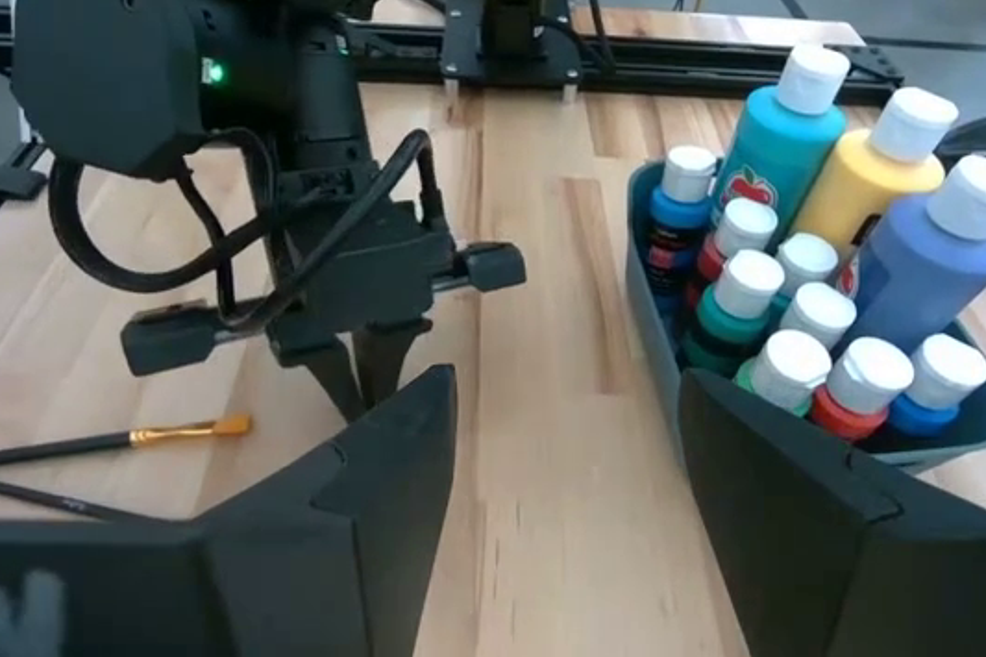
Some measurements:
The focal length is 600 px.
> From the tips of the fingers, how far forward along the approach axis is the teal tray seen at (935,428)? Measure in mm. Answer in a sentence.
The axial distance from the jaws to the teal tray seen at (935,428) is 136mm.
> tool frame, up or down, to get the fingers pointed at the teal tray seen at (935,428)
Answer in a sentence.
In the gripper frame, the vertical direction toward the teal tray seen at (935,428) is down.
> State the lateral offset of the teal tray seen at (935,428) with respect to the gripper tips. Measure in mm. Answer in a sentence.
The sideways correction needed to align the end effector with the teal tray seen at (935,428) is 172mm to the right.
